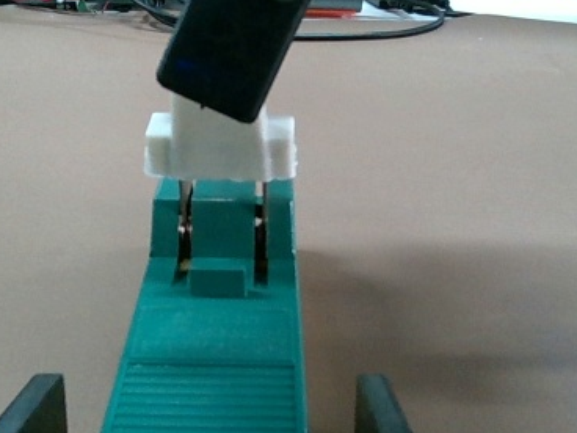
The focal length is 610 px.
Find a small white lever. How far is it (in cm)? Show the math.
Position in the image: (218, 146)
Endpoints: (146, 133), (296, 154)
Span in pixels = √((296 - 146)² + (154 - 133)²) = 151 px
Actual span ≈ 4.3 cm
Depth = focal length · actual span / span in pixels = 610 · 4.3 / 151 = 17.4 cm
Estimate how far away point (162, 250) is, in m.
0.177
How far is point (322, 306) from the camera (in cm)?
20.6
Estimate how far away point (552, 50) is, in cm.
49.9
